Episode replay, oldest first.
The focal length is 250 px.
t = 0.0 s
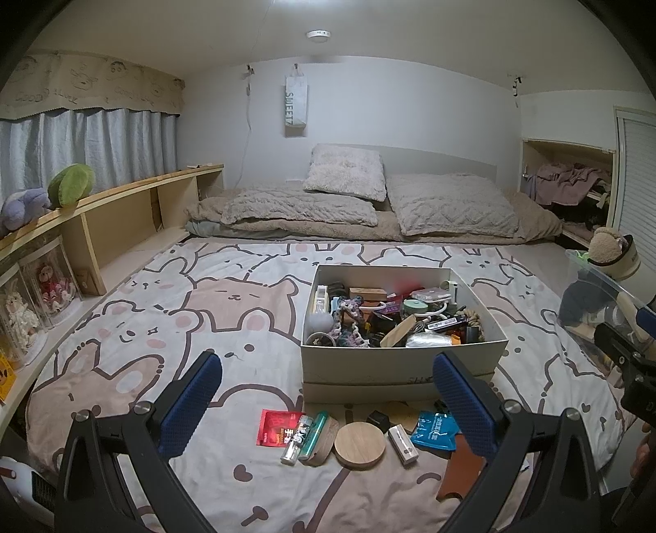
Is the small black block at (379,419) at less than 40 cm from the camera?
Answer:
Yes
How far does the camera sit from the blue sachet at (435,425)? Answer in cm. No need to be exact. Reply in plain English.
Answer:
The depth is 28 cm.
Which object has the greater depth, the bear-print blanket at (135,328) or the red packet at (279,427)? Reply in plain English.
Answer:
The bear-print blanket is further.
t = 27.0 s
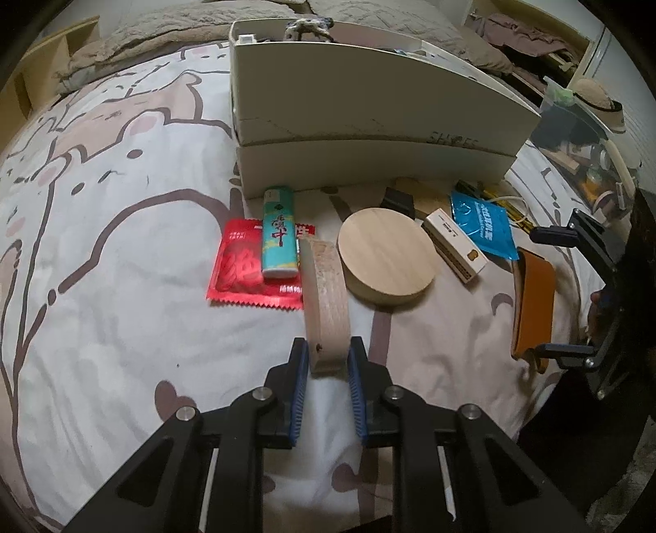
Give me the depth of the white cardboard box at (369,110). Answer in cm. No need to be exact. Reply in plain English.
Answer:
Maybe 14 cm.
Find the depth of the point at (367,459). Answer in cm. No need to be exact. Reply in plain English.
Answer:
That's 11 cm.
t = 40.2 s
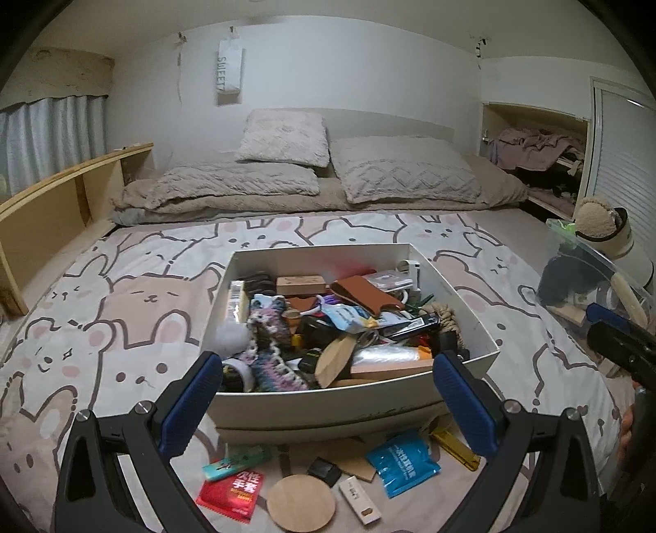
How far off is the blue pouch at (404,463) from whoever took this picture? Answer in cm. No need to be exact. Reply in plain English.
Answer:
Looks like 20 cm.
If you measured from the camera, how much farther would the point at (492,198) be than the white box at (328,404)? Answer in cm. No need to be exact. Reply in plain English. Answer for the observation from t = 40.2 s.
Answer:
76 cm farther.
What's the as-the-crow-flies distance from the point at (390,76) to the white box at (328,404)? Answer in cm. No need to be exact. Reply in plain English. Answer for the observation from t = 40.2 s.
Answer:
They're about 146 cm apart.
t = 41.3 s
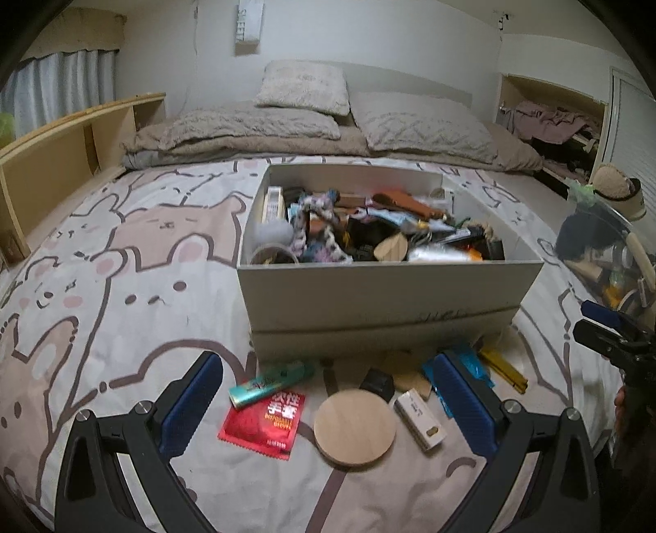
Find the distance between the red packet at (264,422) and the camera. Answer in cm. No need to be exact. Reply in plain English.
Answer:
I'd say 18 cm.
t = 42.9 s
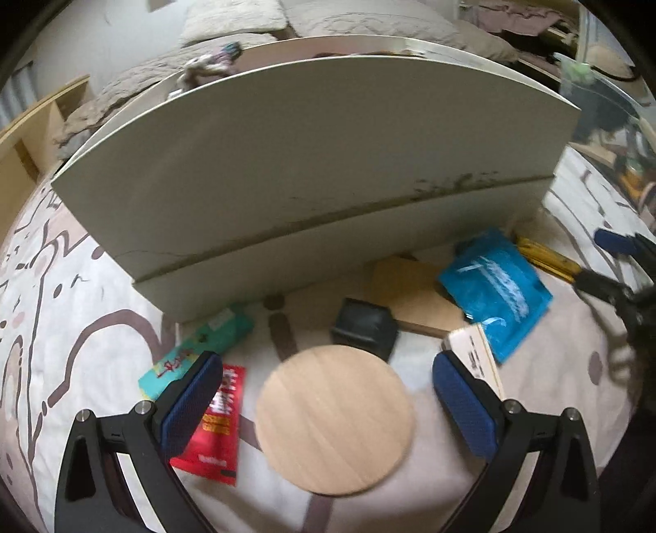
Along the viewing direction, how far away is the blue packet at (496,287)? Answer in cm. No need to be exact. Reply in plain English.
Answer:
Approximately 12 cm.
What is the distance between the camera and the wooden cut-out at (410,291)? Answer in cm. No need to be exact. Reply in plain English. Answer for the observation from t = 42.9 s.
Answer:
Somewhere near 13 cm.
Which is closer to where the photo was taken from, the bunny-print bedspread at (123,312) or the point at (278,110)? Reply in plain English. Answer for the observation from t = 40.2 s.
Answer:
Pretty sure it's the bunny-print bedspread at (123,312).
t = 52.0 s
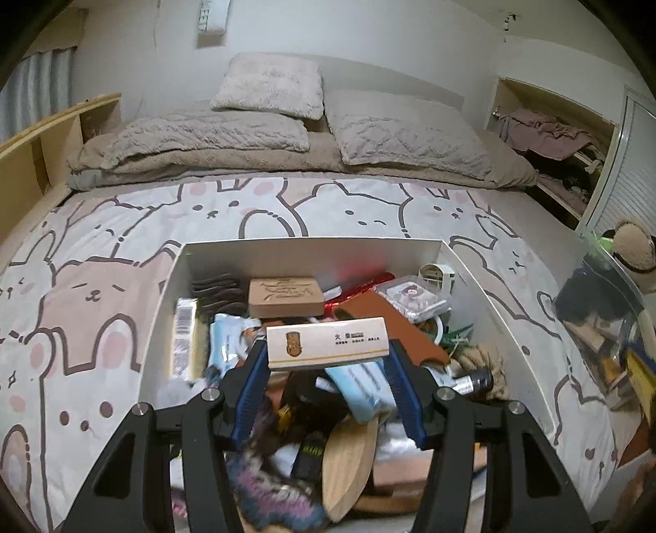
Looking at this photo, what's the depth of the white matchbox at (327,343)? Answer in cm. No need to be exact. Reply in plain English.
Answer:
The depth is 11 cm.
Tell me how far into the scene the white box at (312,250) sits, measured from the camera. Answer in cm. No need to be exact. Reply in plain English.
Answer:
The camera is 27 cm from the white box at (312,250).
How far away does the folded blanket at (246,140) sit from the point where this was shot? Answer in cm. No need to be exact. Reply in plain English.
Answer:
62 cm from the camera.
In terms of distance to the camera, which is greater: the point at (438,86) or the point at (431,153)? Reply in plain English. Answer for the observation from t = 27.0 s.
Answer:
The point at (431,153).
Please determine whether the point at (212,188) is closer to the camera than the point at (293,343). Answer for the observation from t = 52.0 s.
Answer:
No
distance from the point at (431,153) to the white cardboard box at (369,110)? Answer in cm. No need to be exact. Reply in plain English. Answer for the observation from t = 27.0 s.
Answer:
8 cm
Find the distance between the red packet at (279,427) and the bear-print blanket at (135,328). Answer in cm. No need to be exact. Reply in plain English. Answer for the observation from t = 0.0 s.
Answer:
The distance is about 41 cm.
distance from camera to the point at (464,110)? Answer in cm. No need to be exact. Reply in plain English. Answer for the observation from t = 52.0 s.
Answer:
Somewhere near 100 cm.
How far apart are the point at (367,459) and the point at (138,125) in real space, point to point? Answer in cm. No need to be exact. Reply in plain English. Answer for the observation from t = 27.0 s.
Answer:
That's roughly 43 cm.
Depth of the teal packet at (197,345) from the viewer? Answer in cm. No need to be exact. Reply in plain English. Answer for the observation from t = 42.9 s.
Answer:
I'd say 12 cm.
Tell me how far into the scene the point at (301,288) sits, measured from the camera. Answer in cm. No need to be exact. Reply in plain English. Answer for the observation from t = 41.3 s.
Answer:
Somewhere near 18 cm.
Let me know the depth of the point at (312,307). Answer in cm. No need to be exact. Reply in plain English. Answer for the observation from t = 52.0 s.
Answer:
About 24 cm.
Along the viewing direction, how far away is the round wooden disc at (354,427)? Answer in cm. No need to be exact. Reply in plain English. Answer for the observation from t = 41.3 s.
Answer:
It's about 17 cm away.
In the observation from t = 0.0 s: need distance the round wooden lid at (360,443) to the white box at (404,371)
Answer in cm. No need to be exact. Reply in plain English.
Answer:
That's roughly 11 cm.
